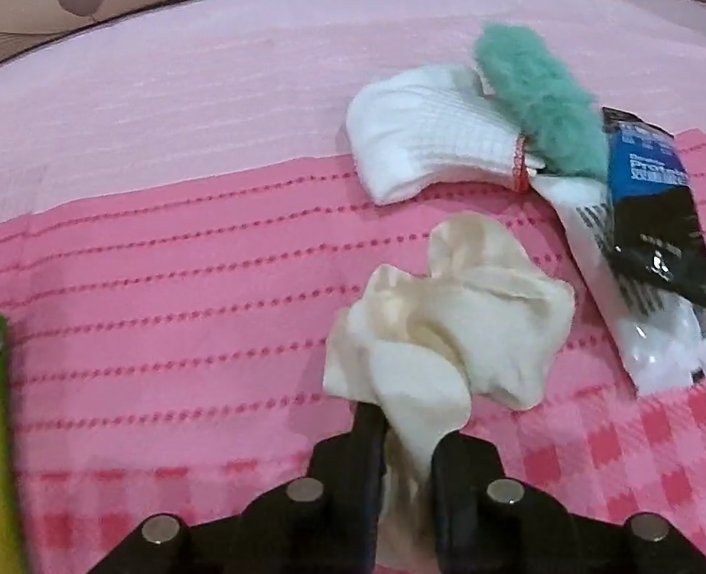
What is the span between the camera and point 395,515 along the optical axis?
0.11 metres

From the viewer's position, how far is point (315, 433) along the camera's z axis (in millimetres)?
149

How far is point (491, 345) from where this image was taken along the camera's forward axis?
4.41 inches

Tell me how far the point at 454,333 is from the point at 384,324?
18 mm

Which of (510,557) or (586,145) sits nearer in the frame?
(510,557)

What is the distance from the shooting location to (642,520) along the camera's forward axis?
0.06m

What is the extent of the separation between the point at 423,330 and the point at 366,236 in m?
0.08

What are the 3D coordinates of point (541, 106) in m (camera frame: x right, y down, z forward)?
(0.073, -0.071, 0.164)

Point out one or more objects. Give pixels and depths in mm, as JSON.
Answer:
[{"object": "teal fluffy scrunchie", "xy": [537, 105], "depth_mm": 164}, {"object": "white sock", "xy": [434, 139], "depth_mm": 179}, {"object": "crumpled cream cloth", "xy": [457, 319], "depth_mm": 114}, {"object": "black-and-blue packet", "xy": [655, 204], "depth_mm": 148}, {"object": "white sachet", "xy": [655, 350], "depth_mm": 142}]

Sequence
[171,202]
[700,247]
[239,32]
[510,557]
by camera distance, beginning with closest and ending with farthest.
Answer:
[510,557] → [700,247] → [171,202] → [239,32]

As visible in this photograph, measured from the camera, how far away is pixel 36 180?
0.721 ft

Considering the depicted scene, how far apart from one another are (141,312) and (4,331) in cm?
7.2

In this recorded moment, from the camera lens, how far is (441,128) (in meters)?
0.18

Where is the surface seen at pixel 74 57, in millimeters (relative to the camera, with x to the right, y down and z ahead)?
(-219, -170, 281)

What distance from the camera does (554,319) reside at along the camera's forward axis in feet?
0.37

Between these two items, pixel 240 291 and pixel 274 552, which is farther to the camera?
pixel 240 291

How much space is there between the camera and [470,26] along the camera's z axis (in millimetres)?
271

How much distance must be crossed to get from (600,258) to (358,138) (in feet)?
0.36
